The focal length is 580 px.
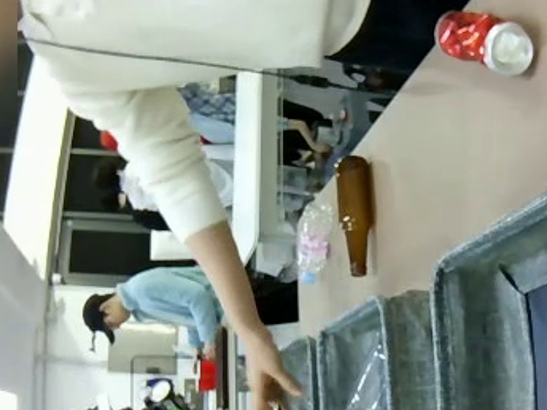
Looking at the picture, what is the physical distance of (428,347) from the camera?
1.853ft

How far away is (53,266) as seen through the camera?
5841mm

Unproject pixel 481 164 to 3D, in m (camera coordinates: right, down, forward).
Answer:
(0.215, -0.045, 0.578)

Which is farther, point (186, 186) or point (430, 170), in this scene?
point (186, 186)

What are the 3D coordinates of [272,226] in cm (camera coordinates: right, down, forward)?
(-0.4, 7.7, 210.7)

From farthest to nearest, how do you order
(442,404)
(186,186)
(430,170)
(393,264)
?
(186,186)
(393,264)
(430,170)
(442,404)

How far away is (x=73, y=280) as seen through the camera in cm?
587.8

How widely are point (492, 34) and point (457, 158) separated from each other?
0.593 ft

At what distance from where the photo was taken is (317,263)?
1.15 metres

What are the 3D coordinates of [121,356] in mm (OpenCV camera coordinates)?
(-1610, 1555, 5799)

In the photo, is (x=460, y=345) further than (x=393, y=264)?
No

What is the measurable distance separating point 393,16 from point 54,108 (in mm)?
5994

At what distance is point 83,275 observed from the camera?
592.5 centimetres

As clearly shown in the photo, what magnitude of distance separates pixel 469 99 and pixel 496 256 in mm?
211

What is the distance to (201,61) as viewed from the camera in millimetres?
818

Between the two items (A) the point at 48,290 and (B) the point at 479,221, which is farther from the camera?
(A) the point at 48,290

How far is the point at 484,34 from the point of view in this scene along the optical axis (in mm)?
494

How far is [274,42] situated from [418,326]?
44.5 cm

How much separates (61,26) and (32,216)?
546.3 centimetres

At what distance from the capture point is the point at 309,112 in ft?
11.98

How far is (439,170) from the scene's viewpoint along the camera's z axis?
66.8 centimetres

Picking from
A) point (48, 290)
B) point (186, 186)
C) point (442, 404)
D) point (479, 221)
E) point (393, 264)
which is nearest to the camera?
point (442, 404)

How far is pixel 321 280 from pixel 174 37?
1.866 feet
